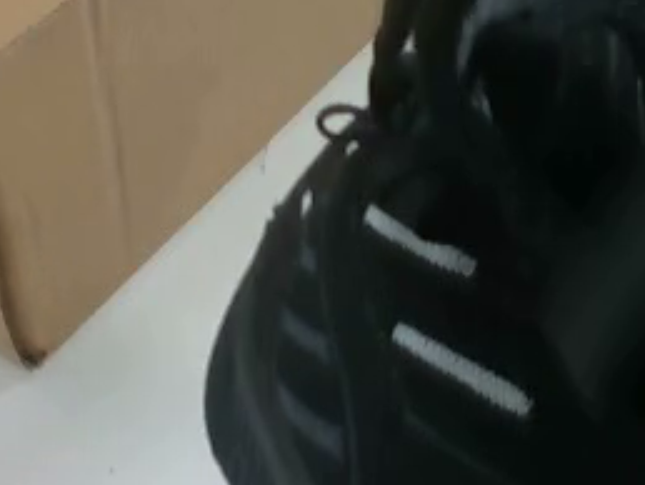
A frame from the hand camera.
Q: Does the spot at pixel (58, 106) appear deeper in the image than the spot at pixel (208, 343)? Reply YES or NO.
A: NO.
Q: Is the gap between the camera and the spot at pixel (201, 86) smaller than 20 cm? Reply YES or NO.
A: NO.
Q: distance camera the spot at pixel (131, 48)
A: ~32.2 cm.
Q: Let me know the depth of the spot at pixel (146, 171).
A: ~36.5 cm.
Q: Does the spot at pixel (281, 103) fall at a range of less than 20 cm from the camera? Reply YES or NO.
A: NO.
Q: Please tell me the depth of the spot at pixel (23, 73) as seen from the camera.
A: ~29.3 cm.
